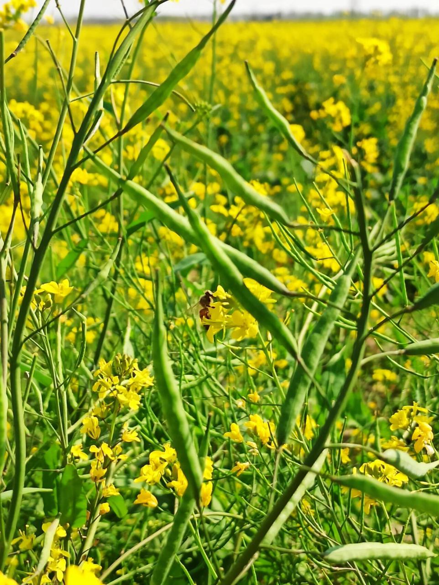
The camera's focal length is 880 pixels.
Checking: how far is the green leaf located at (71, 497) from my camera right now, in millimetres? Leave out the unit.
329
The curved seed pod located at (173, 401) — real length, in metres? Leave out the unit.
0.061
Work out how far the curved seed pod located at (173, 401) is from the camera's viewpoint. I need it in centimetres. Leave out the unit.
23.7
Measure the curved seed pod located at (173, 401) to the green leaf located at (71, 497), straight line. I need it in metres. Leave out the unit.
0.112
